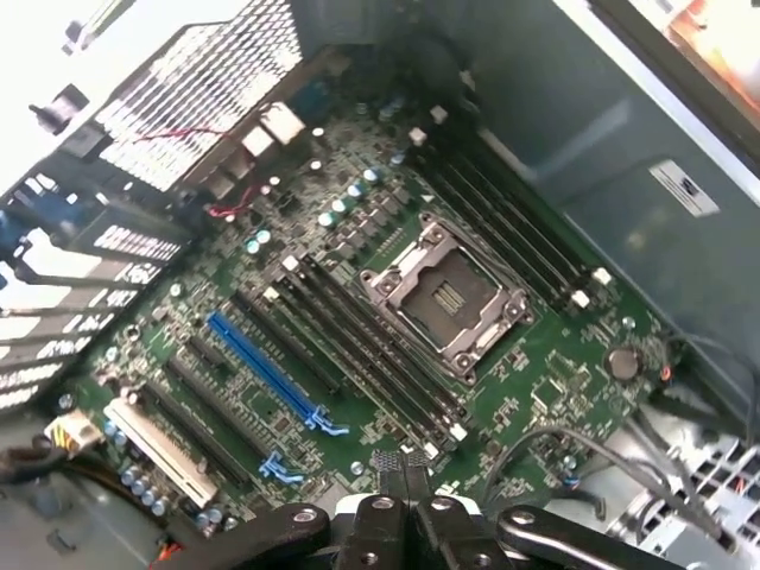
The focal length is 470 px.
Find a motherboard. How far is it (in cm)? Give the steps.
Location: (392, 299)
Edges: (193, 513), (529, 188)
Size in the image = sqrt((529 - 193)^2 + (513 - 188)^2) = 467 px
Actual size ≈ 30.9 cm
Distance = focal length * actual size / size in the image = 470 * 30.9 / 467 = 31.1 cm
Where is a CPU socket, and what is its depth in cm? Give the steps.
Location: (439, 290)
Edges: (399, 255), (498, 339)
Size in the image = sqrt((498 - 399)^2 + (339 - 255)^2) = 130 px
Actual size ≈ 8.5 cm
Distance = focal length * actual size / size in the image = 470 * 8.5 / 130 = 30.7 cm
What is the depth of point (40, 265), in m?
0.20
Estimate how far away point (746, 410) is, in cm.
31.8
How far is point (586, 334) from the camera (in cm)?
31.6
